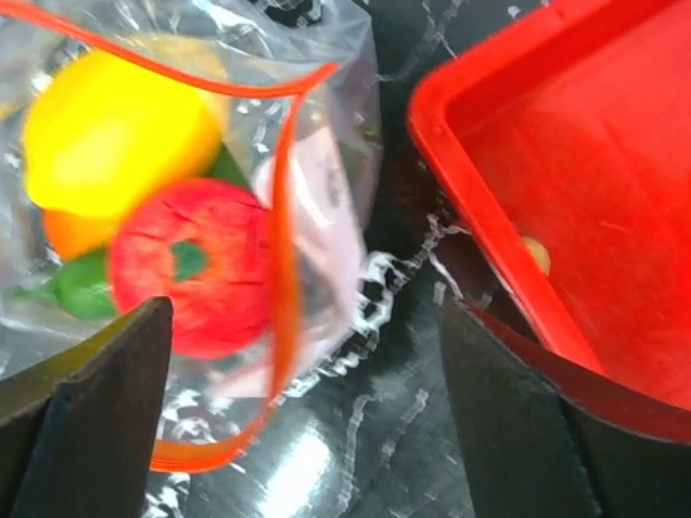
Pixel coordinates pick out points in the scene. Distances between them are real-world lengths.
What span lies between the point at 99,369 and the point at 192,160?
13.9 centimetres

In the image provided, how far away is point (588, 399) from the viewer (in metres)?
0.085

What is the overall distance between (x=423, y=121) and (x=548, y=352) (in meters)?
0.147

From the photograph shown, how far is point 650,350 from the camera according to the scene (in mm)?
306

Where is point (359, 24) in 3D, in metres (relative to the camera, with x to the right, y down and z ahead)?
(0.008, -0.129, 0.317)

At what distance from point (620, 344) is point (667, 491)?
0.272 m

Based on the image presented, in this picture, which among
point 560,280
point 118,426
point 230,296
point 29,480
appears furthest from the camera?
point 560,280

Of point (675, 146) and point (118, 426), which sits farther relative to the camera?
point (675, 146)

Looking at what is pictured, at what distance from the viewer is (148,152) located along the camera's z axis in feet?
0.697

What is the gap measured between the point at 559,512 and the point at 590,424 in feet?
0.056

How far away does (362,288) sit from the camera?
0.312m

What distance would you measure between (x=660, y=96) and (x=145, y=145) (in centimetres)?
26.3

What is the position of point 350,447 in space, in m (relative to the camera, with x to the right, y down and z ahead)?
(0.002, 0.098, 0.309)

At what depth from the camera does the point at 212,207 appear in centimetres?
18.2

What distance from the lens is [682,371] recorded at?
1.005 ft

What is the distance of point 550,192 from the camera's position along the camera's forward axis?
309mm

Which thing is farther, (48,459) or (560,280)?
(560,280)

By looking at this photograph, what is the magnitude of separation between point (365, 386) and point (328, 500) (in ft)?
0.205

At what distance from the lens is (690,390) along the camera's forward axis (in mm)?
306

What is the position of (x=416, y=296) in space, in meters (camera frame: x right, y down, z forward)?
(0.037, 0.020, 0.312)

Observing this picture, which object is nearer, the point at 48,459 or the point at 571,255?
the point at 48,459

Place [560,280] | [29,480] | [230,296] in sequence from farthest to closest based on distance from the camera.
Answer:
1. [560,280]
2. [230,296]
3. [29,480]

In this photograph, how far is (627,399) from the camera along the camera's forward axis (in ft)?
0.281
